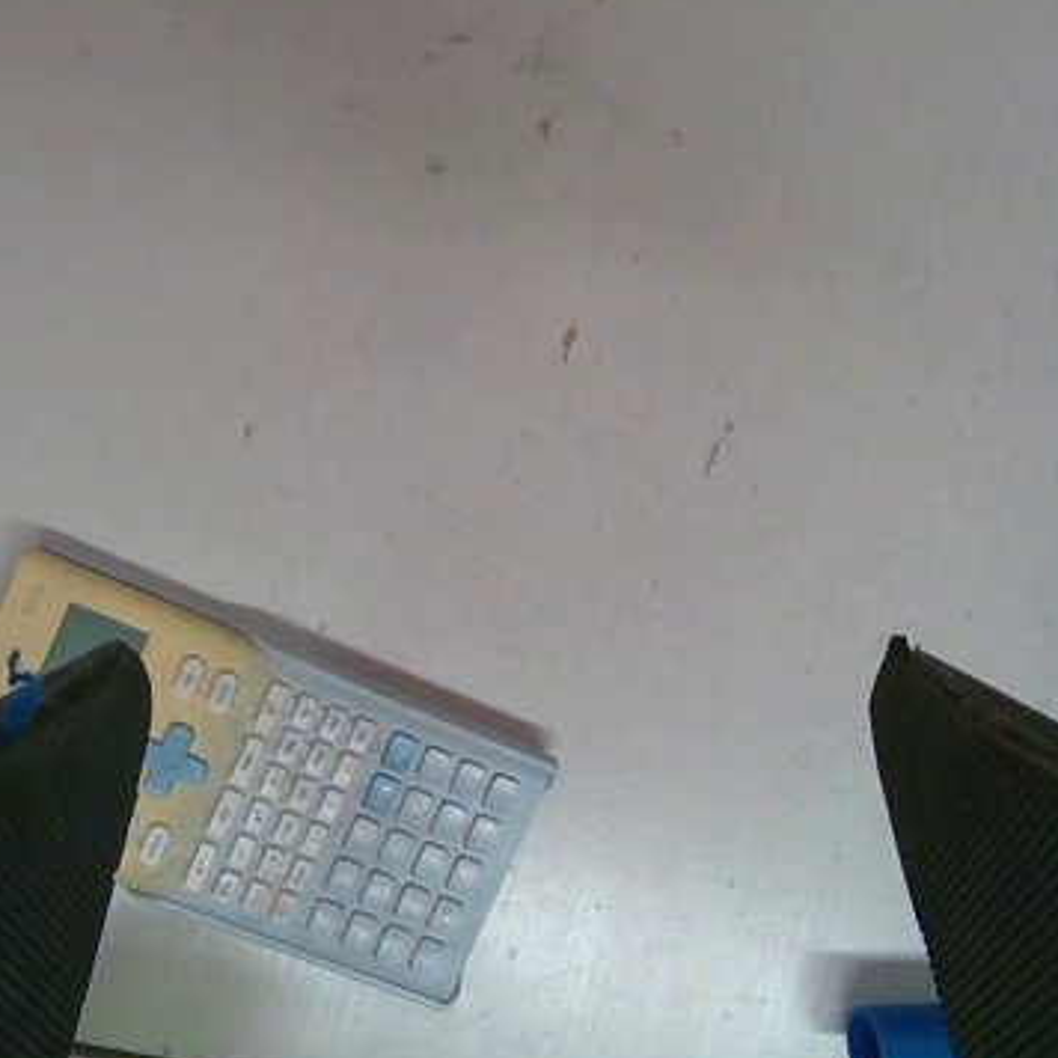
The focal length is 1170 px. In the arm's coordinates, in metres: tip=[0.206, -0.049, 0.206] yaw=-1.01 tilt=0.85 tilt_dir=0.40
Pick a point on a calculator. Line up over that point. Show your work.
Calculator: at (325, 815)
Going straight down, the gripper lands at: (388, 566)
Offset right in the image ~ -0.020 m
Offset up in the image ~ -0.069 m
Image right, in the arm's axes = (cos(yaw), sin(yaw)) = (cos(-1.01), sin(-1.01)) = (0.532, -0.847)
Image up, in the arm's axes = (-sin(yaw), cos(yaw)) = (0.847, 0.532)
Move = offset right * image right + offset up * image up = -0.020 * (0.532, -0.847) + (-0.069) * (0.847, 0.532) = (-0.069, -0.020) m
Goal = tip + move = (0.206, -0.049) + (-0.069, -0.020) = (0.137, -0.069) m
Distance to move = sqrt((-0.069)**2 + (-0.020)**2) = 0.072 m
Lined up already (within 0.02 m)? 0.072 >= 0.02, so no
